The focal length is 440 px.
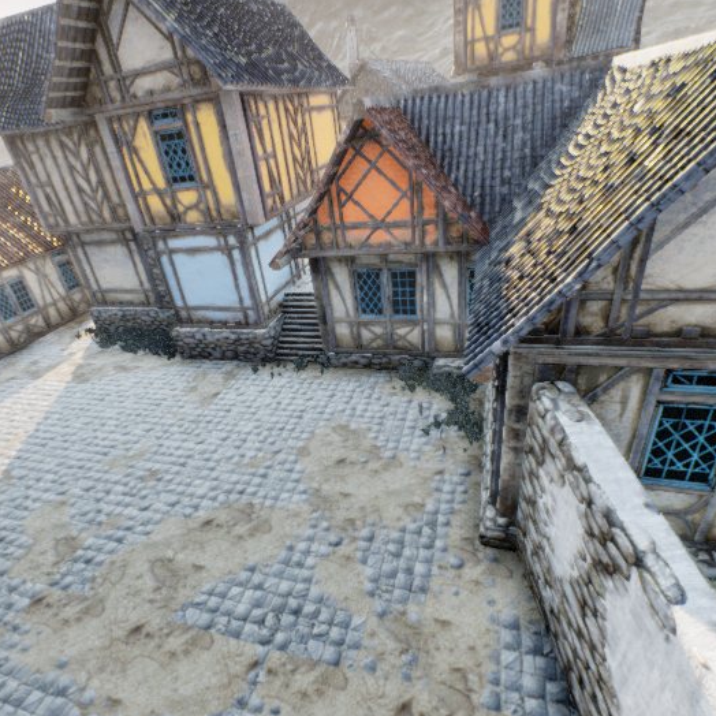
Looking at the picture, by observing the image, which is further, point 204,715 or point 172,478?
point 172,478

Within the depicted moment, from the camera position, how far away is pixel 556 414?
16.5 ft

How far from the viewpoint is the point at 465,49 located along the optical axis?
18205 mm

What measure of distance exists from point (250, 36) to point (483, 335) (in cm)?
1176

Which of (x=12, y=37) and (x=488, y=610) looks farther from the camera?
(x=12, y=37)

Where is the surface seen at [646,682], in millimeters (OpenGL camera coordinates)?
(2309, -2608, -3578)

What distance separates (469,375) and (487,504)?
3.21 m

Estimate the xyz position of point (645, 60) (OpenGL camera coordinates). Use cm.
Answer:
(454, 470, -727)

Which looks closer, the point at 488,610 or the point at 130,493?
the point at 488,610

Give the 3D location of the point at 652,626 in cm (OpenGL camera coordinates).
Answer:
(225, -206, -343)

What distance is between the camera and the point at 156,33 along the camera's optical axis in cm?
967

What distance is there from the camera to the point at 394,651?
5.77 meters

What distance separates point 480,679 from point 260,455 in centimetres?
575

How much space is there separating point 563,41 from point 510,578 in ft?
62.4

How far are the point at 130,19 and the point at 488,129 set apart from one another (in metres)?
8.35

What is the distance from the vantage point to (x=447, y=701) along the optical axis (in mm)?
5234

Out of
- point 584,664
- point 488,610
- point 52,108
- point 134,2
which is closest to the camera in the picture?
point 584,664

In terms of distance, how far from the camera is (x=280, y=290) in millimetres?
13796

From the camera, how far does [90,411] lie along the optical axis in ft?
38.5

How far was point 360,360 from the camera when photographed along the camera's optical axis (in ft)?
39.8

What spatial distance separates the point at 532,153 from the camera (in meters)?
9.63

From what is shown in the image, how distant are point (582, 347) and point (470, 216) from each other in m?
4.50

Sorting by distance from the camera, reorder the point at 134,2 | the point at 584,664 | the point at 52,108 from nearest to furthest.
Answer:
the point at 584,664 → the point at 134,2 → the point at 52,108
